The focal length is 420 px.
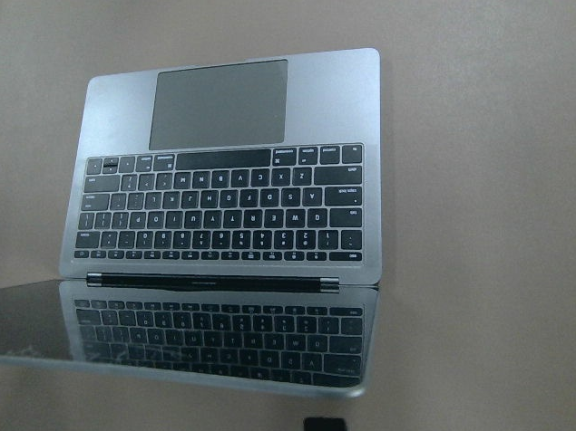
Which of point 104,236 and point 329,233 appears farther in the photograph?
point 104,236

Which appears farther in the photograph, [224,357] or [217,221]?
[217,221]

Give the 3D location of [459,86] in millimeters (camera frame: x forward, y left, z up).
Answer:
(359, -147, 111)

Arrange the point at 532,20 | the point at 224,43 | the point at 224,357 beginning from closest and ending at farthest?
1. the point at 224,357
2. the point at 532,20
3. the point at 224,43

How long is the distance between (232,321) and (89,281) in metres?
0.231

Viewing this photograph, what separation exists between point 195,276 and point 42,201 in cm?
19.9

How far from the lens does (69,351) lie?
169mm

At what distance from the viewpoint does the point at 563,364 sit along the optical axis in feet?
0.971

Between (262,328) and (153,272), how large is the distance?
0.660 ft

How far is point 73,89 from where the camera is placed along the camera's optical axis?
1.513 ft

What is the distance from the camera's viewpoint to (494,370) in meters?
0.306

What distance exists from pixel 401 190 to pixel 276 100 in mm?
142

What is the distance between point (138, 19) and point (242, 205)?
25.8cm

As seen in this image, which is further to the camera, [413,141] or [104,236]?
[104,236]

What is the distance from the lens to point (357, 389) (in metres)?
0.129

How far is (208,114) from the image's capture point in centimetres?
40.3

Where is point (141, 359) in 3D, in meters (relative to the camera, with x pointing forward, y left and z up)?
(0.157, 0.055, -0.054)

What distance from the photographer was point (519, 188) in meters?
0.329

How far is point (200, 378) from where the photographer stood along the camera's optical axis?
0.140 metres

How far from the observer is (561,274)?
0.309 metres

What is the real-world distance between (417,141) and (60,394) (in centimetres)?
39.3

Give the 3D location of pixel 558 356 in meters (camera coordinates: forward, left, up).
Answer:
(0.298, -0.193, -0.101)

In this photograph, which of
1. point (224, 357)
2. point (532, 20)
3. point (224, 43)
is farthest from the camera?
point (224, 43)
